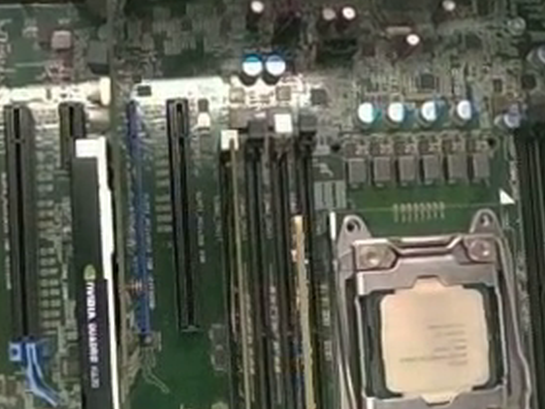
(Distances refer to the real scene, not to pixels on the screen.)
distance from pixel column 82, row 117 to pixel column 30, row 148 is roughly 0.023 m
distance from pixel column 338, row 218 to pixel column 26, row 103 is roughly 0.131 m
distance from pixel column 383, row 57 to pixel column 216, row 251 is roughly 0.106 m
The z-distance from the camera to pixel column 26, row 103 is 0.301 m.
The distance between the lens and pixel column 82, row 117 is 0.294 m.
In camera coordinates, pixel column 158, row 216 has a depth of 0.303 m.
